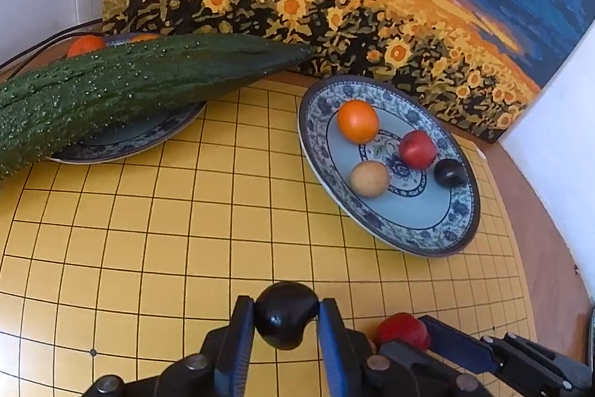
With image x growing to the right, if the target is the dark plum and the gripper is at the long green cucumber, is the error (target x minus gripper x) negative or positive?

Positive.

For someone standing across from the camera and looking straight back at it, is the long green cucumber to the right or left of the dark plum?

Right.

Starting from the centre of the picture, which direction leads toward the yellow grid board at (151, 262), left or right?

Left.

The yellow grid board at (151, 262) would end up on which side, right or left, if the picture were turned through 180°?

Right.

